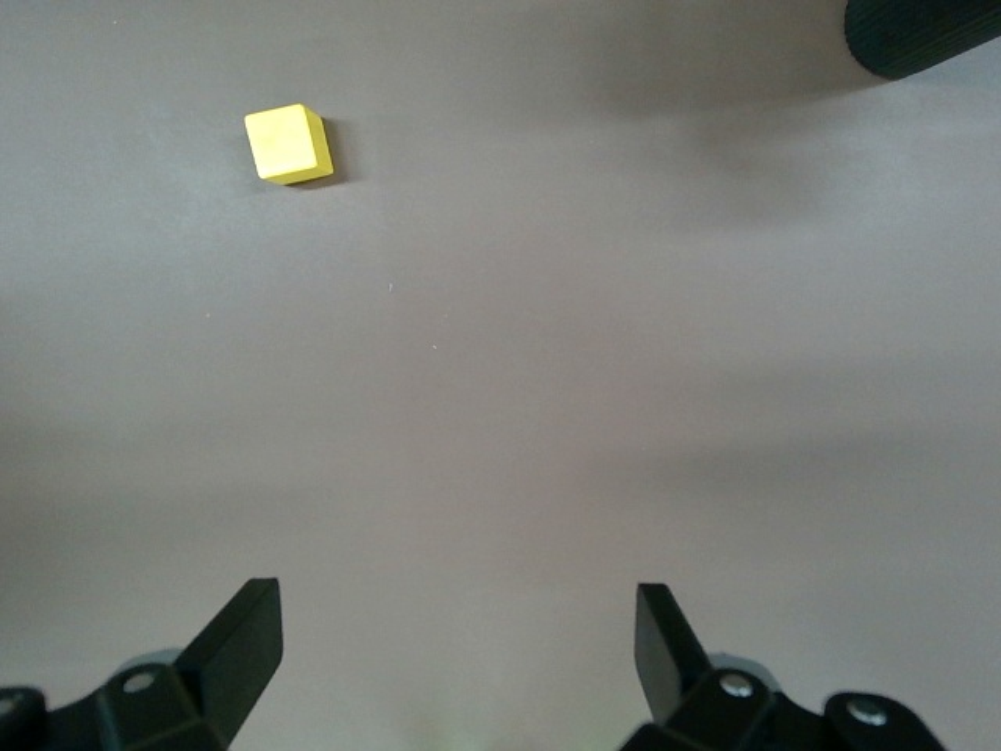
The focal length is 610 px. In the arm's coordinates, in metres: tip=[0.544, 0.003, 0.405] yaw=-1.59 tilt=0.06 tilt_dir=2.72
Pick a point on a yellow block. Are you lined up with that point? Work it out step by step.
Yellow block: at (287, 136)
Spot straight below the gripper: (498, 367)
Offset right in the image: about -0.163 m
Offset up in the image: about 0.194 m
Image right, in the arm's axes = (cos(yaw), sin(yaw)) = (cos(-1.59), sin(-1.59)) = (-0.019, -1.000)
Image up, in the arm's axes = (-sin(yaw), cos(yaw)) = (1.000, -0.019)
Move = offset right * image right + offset up * image up = -0.163 * (-0.019, -1.000) + 0.194 * (1.000, -0.019) = (0.197, 0.159) m
Target = tip + move = (0.544, 0.003) + (0.197, 0.159) = (0.741, 0.162) m
Length of the move = sqrt(0.197^2 + 0.159^2) = 0.253 m
Lined up (within 0.02 m)? 0.253 >= 0.02, so no
